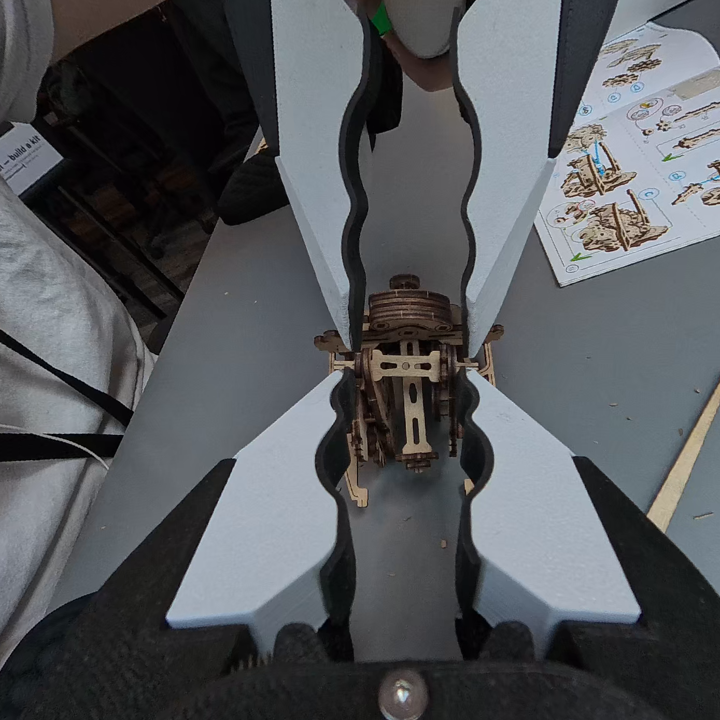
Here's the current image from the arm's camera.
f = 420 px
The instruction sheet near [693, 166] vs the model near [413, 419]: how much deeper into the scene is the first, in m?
0.057 m
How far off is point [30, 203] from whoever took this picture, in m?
0.879 m
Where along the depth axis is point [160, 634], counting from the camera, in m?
0.060 m
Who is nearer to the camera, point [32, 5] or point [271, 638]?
point [271, 638]
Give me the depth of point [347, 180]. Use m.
0.130 m
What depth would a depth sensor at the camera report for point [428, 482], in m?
0.176 m
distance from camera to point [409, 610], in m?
0.146 m
